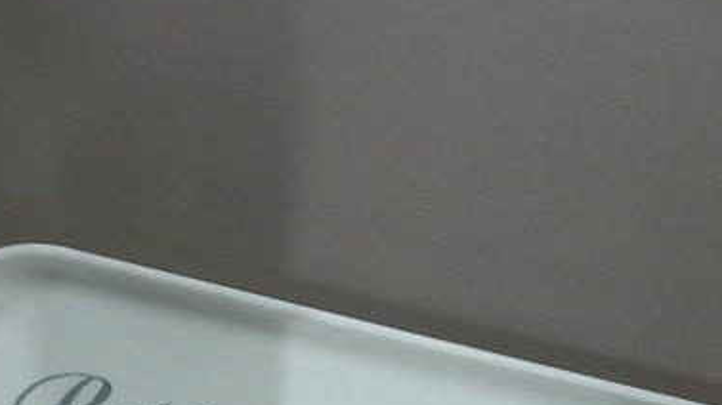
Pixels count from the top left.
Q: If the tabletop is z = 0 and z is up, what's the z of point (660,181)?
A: It's 0.0 cm up.
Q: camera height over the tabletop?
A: The camera is at 26.5 cm.
